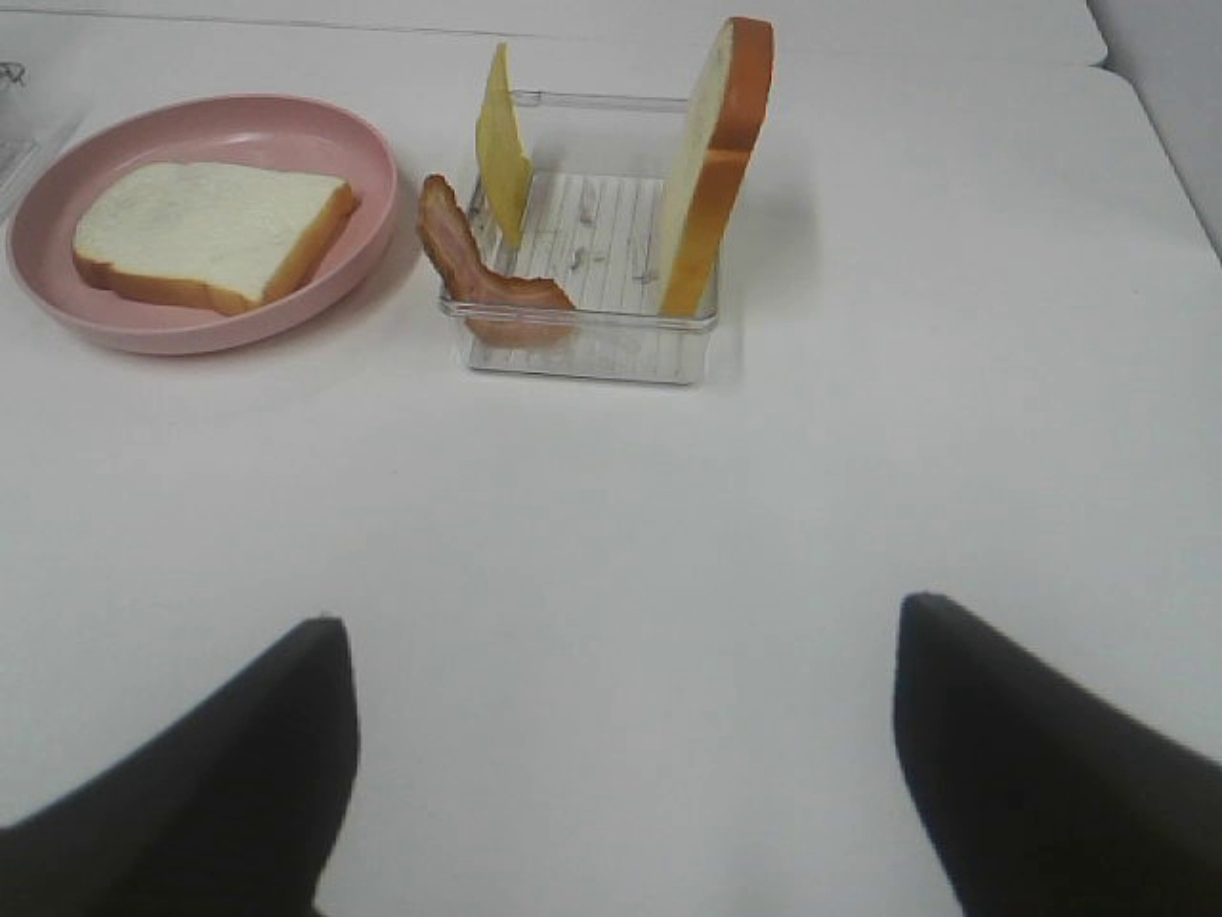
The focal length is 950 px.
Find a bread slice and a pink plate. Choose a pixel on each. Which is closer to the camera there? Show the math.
Bread slice: pixel (222, 237), depth ≈ 50.8 cm
Pink plate: pixel (273, 132), depth ≈ 59.5 cm
Depths: 50.8 < 59.5
Answer: bread slice
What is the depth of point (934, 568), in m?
0.408
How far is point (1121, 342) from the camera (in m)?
0.497
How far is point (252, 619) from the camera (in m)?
0.392
